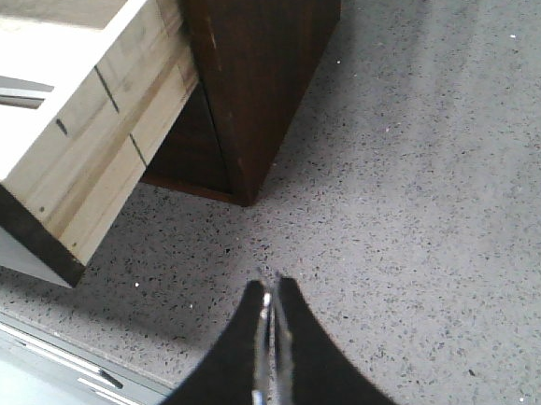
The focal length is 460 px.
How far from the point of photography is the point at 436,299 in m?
0.281

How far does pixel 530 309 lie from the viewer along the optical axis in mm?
272

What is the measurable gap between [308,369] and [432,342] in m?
0.216

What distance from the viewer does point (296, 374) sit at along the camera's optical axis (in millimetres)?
74

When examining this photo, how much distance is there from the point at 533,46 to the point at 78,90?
40.4 centimetres

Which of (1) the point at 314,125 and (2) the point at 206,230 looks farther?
(1) the point at 314,125

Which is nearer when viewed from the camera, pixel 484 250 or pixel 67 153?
pixel 67 153

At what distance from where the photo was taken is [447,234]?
306mm

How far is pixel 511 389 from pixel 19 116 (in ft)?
0.973

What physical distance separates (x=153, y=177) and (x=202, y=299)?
0.105 meters

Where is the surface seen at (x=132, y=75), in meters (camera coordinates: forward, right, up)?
(0.193, -0.058, 0.054)

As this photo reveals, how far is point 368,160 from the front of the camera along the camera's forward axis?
1.153ft

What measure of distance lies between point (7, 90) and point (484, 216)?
30.0cm

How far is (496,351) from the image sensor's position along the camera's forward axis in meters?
0.260

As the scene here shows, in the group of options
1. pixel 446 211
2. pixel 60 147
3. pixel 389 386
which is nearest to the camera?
pixel 60 147

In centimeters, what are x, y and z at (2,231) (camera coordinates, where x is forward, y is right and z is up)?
(14.7, -8.5, -0.9)

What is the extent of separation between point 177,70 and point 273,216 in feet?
0.452

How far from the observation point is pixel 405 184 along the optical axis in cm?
33.5

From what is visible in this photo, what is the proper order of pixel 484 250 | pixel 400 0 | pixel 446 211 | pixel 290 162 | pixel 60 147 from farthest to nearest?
pixel 400 0 > pixel 290 162 > pixel 446 211 > pixel 484 250 > pixel 60 147

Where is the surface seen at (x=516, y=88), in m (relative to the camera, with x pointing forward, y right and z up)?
(0.381, 0.204, 0.095)

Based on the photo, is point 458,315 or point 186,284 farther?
point 186,284

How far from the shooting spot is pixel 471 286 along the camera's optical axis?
284 mm

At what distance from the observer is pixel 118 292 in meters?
0.309
